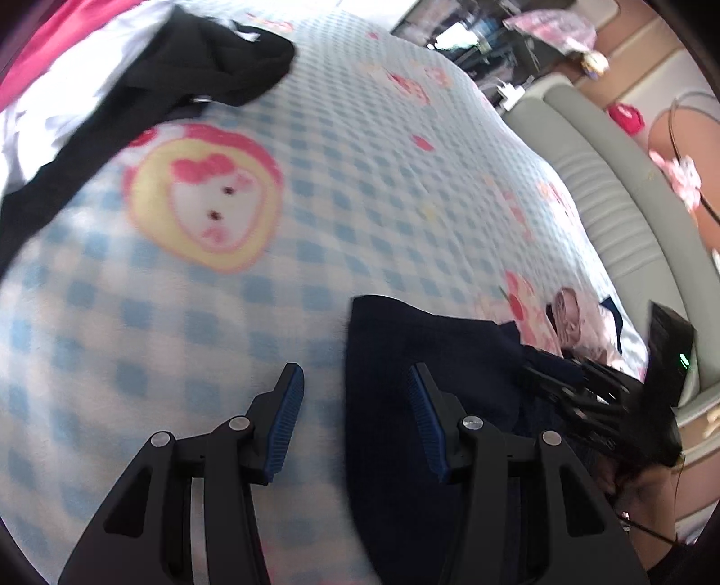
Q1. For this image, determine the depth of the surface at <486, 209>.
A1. The surface at <486, 209> sits about 343 mm away.

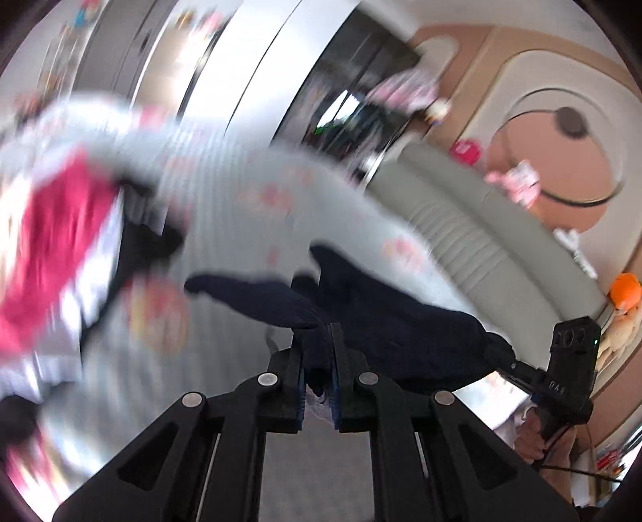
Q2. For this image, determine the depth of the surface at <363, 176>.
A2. The surface at <363, 176> sits about 1508 mm away.

